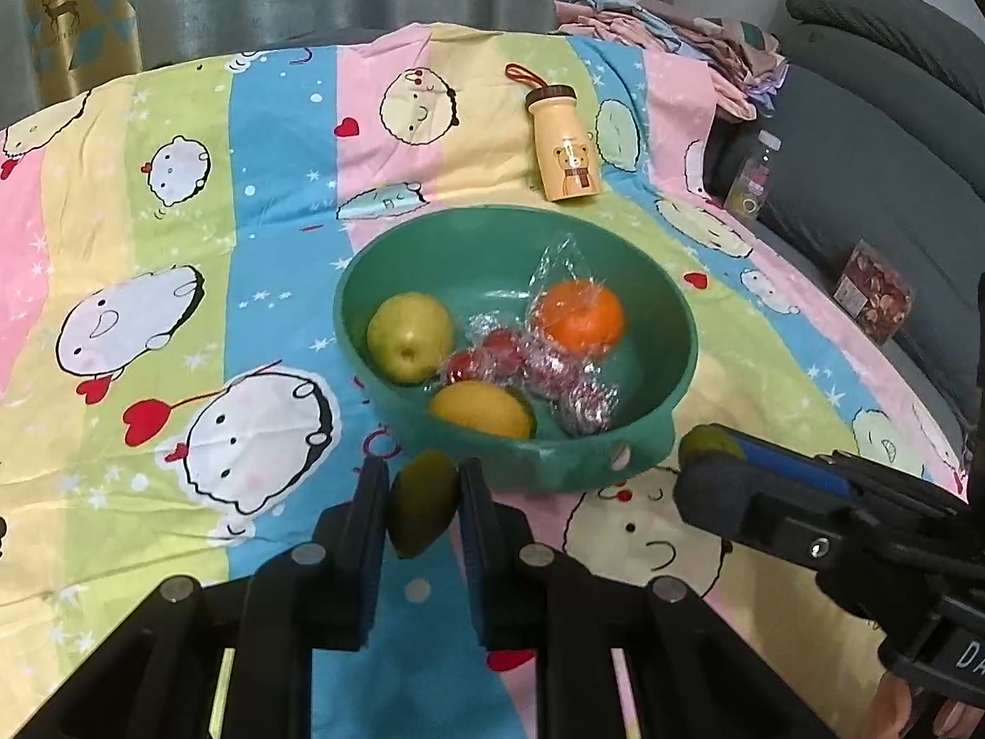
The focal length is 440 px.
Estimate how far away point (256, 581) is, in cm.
6.9
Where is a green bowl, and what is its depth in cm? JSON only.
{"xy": [662, 424], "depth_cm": 17.0}
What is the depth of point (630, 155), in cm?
54.3
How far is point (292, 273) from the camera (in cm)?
37.7
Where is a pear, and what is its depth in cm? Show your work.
Location: (409, 337)
Endpoints: (374, 313), (443, 361)
Size in the image = √((443 − 374)² + (361 − 313)²) = 84 px
True size ≈ 5.1 cm
Depth = focal length × true size / size in the image = 440 × 5.1 / 84 = 26.7 cm
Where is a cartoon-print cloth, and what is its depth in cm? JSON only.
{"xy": [91, 239], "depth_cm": 37.4}
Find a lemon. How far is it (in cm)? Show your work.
Location: (478, 409)
Endpoints: (436, 393), (534, 421)
Size in the image = √((534 − 436)² + (421 − 393)²) = 102 px
True size ≈ 5.4 cm
Depth = focal length × true size / size in the image = 440 × 5.4 / 102 = 23.3 cm
